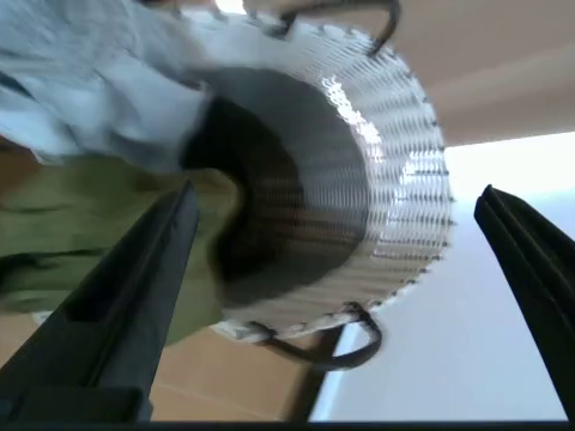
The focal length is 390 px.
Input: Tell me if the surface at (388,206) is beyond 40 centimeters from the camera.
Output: yep
